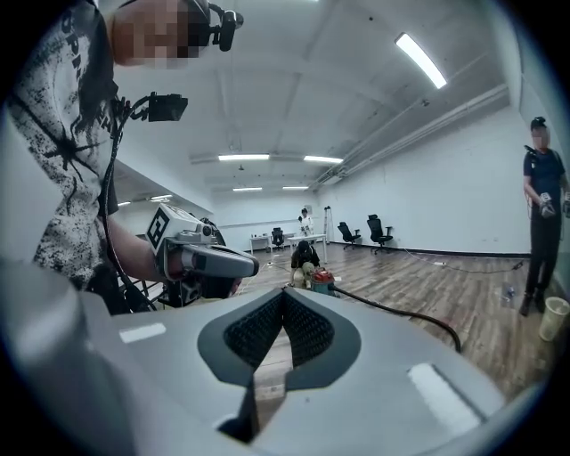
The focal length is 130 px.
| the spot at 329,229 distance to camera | 603.0 centimetres |
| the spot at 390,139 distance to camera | 256.2 centimetres |
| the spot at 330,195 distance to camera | 586.4 centimetres |
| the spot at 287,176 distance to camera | 556.1 centimetres |
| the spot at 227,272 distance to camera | 14.5 centimetres |
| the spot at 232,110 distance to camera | 233.0 centimetres |
